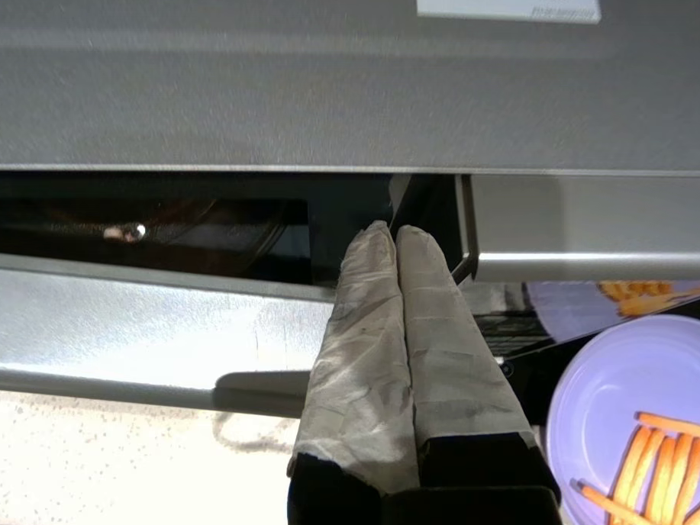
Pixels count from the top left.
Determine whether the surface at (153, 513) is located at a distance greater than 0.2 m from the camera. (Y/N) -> Y
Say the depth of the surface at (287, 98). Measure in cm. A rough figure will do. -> 15 cm
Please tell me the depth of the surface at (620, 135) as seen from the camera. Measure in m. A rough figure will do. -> 0.16 m
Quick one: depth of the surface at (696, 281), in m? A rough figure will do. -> 0.16 m
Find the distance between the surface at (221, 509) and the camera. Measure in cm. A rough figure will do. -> 37 cm
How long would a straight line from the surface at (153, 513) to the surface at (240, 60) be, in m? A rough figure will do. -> 0.35 m
